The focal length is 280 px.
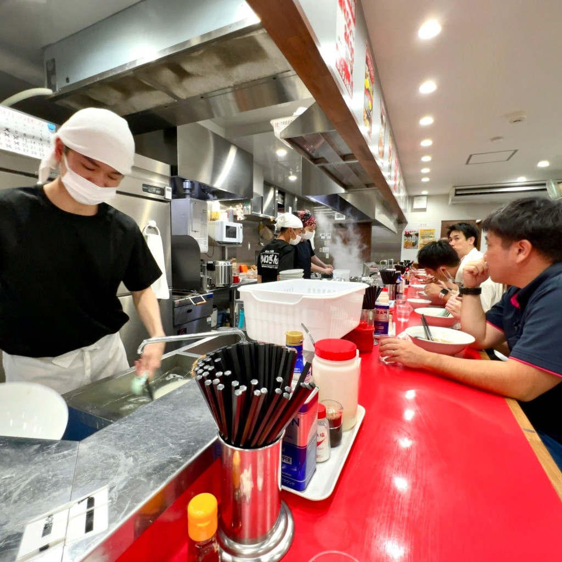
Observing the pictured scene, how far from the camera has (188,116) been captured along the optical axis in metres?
2.68

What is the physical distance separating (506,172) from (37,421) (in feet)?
24.7

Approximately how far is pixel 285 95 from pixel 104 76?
127 centimetres

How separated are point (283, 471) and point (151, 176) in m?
2.98

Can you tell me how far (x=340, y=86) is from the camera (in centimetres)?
132

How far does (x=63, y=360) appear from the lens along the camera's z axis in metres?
1.26

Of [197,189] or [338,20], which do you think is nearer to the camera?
[338,20]

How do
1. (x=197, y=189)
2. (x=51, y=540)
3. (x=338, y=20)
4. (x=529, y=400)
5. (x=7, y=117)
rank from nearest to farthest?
(x=51, y=540) → (x=529, y=400) → (x=338, y=20) → (x=7, y=117) → (x=197, y=189)

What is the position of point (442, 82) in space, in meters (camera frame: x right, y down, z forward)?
(1.50, -1.84, 2.62)

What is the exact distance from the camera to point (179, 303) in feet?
10.3

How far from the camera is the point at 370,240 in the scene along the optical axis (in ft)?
26.6

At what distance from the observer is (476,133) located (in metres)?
3.75

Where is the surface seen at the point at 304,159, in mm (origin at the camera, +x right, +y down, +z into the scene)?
(377, -1958, 4586)

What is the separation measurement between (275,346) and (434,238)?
30.1 feet

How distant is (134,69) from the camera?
1.84 metres

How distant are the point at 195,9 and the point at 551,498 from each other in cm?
250

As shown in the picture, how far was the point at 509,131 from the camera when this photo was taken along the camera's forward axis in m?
3.68

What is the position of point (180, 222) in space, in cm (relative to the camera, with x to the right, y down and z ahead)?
(-124, -73, 351)

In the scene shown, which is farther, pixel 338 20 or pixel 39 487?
pixel 338 20

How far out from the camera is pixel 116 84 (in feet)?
6.76

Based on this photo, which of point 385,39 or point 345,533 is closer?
point 345,533

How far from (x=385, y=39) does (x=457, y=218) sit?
7.26 m

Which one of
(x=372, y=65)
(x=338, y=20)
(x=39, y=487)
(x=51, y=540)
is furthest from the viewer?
(x=372, y=65)
